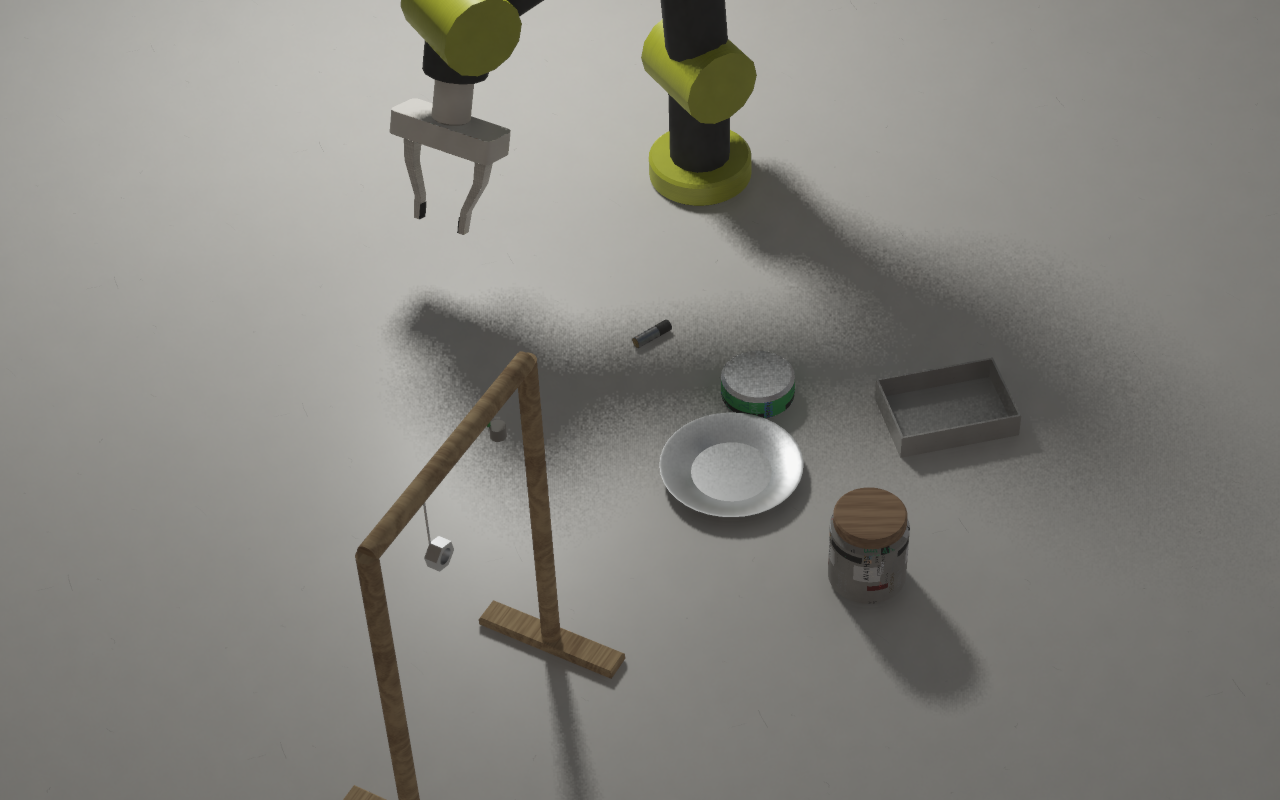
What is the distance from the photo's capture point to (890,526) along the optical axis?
2.384 metres

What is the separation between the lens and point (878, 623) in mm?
2425

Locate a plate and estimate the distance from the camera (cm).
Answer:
[731, 464], 258.8 cm

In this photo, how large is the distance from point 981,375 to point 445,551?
0.834 meters

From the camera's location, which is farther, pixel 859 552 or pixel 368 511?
pixel 368 511

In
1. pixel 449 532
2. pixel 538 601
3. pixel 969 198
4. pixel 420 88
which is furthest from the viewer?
pixel 420 88

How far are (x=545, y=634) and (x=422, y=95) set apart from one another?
0.973 m

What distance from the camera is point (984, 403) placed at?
2646 millimetres

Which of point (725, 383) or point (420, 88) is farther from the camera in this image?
point (420, 88)

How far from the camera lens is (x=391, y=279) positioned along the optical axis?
2.832 meters

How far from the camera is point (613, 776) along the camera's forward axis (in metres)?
2.297

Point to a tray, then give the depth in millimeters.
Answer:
[947, 407], 2643 millimeters

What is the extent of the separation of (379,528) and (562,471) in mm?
637

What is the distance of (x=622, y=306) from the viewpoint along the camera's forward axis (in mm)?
2785

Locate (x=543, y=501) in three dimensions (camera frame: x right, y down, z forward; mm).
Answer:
(-94, 99, 2253)

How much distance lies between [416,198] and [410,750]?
83.1 centimetres

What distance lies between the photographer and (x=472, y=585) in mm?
2479

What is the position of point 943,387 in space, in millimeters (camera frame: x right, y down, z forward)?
(351, -14, 2666)

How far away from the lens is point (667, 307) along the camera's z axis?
9.125 feet
